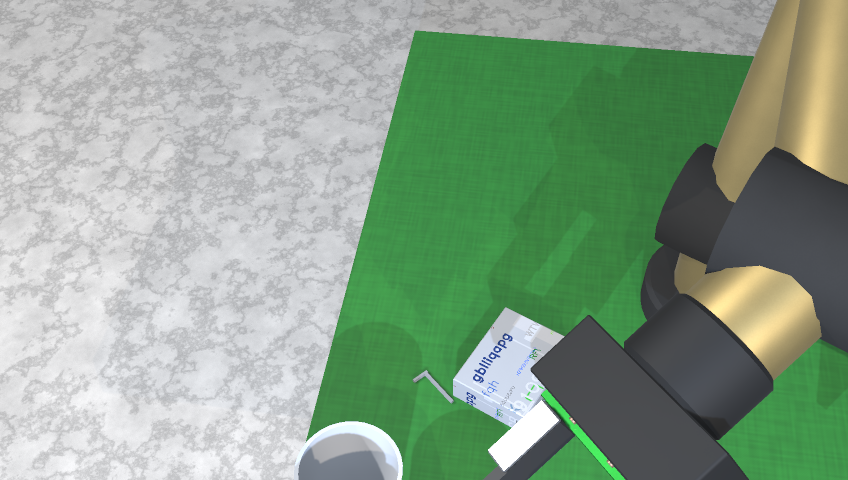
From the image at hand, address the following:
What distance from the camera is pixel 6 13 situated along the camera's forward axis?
7.651ft

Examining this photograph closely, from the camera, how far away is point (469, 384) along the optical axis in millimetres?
740

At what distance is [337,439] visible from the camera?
0.67 meters

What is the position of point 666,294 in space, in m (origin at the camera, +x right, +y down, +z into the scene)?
(0.206, 0.046, 0.782)

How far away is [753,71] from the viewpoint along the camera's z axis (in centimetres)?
65.7

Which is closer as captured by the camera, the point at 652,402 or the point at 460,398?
the point at 652,402

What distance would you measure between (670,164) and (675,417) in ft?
1.61

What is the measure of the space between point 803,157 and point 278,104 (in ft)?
5.52

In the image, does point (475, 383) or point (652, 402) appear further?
point (475, 383)

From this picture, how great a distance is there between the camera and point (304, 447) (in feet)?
2.13

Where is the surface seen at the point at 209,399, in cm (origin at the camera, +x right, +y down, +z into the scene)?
(-37.1, 27.6, 159.3)

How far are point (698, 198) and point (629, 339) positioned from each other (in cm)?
21.8

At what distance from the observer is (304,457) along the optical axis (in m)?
0.65

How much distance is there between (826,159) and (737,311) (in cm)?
9.9

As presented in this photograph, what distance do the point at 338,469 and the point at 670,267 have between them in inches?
13.14

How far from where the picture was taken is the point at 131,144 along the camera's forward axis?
2.01 metres

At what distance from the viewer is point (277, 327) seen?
1.69m

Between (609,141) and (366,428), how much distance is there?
1.455ft

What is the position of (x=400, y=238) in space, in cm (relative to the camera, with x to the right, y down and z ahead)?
(-2.2, -0.1, 87.6)

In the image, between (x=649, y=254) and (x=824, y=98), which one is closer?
(x=824, y=98)

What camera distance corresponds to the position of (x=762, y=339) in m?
0.48

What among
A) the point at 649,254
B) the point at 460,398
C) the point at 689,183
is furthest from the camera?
the point at 649,254

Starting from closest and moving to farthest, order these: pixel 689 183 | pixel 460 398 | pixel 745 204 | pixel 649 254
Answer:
pixel 745 204 → pixel 689 183 → pixel 460 398 → pixel 649 254
